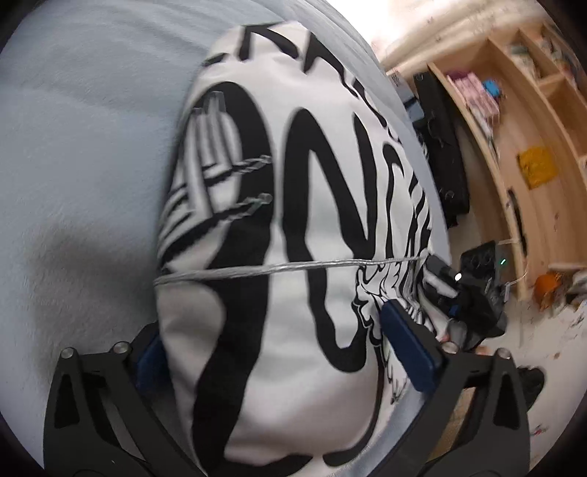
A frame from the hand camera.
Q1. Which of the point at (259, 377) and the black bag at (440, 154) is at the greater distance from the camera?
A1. The black bag at (440, 154) is more distant.

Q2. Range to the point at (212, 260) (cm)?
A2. Around 6.6 cm.

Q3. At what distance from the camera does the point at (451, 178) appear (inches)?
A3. 33.1 in, roughly.

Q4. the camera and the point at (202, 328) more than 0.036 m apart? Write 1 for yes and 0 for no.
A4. 1

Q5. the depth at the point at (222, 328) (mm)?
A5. I'd estimate 62 mm.

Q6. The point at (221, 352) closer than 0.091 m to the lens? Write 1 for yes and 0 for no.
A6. 1

